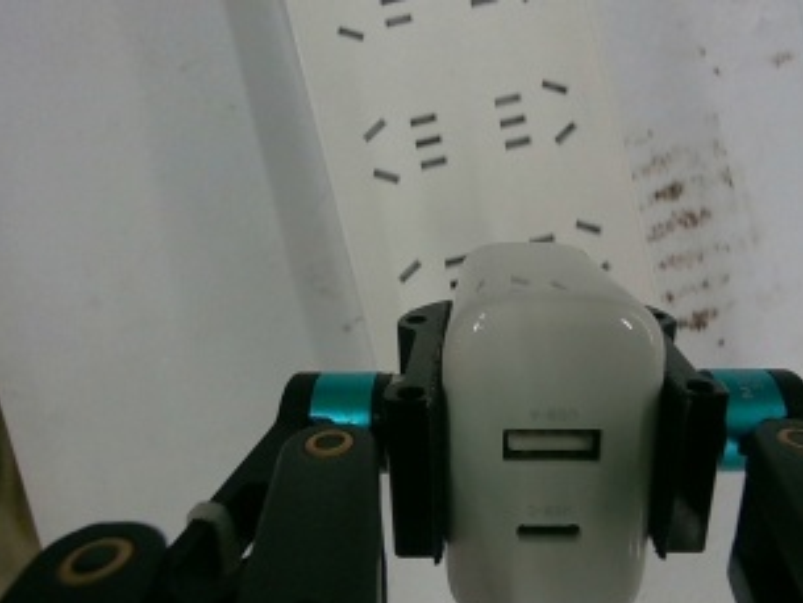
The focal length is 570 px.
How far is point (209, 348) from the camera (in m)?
0.19
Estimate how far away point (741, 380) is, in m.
0.09
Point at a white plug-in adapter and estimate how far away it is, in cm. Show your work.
Position in the image: (554, 340)
Endpoints: (451, 433), (654, 433)
Span in pixels = 654 - 451 = 203 px
Real span ≈ 2.9 cm
Distance = focal length * real span / span in pixels = 570 * 2.9 / 203 = 8.1 cm
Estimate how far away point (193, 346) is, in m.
0.19
